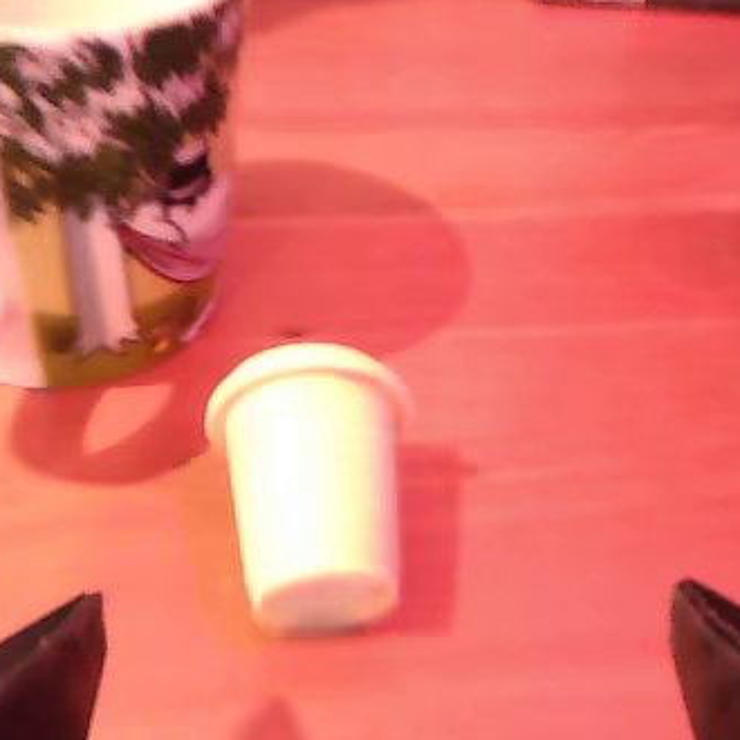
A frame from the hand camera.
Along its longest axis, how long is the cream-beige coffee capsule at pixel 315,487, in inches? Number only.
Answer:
1.9
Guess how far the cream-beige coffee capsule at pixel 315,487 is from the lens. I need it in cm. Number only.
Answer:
16.0
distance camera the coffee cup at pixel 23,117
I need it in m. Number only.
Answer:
0.161
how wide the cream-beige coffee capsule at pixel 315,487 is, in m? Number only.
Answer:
0.027
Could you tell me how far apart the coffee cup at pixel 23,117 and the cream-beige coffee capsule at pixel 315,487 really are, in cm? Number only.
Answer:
7.5
